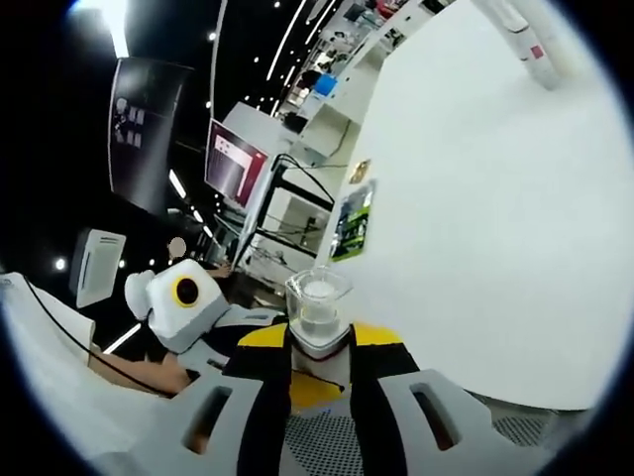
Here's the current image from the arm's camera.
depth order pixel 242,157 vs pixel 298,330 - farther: Pixel 242,157.
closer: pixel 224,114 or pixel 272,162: Pixel 272,162.
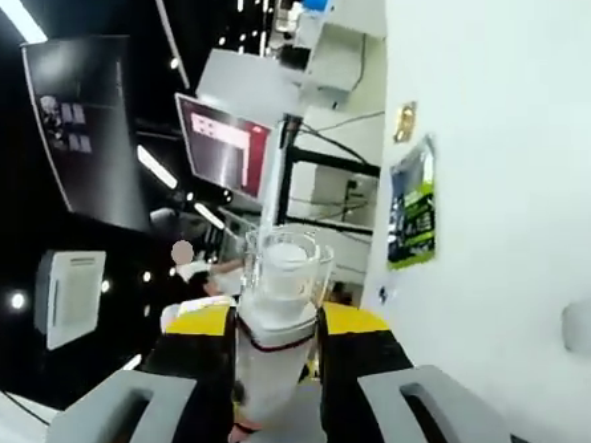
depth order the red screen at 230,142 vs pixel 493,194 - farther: The red screen at 230,142.
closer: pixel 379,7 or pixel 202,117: Pixel 202,117.
